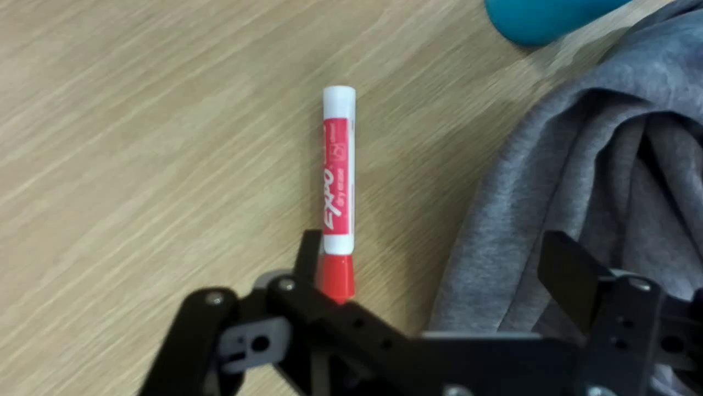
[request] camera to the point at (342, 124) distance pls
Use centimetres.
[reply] 22cm
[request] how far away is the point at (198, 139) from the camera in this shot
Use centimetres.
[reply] 23cm
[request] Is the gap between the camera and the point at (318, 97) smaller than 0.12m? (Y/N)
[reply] N
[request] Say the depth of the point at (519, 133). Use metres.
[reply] 0.19m
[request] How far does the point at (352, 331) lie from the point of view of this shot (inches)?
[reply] 3in
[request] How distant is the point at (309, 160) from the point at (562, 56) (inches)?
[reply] 7in
